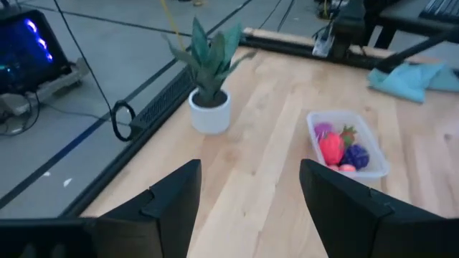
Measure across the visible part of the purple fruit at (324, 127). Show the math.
Physical span ≈ 3.8 cm
Endpoints: (315, 134), (330, 124)
Apparent span = √((330 - 315)² + (134 - 124)²) = 18 px
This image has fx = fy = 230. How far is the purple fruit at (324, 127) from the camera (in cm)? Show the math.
Distance = focal length · physical span / apparent span = 230 · 3.8 / 18 = 48.6 cm
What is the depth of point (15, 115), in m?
1.786
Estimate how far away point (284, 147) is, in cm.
51.6
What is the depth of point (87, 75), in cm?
226.2
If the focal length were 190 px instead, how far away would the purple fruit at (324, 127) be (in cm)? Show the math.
Distance = focal length · physical span / apparent span = 190 · 3.8 / 18 = 40.1 cm
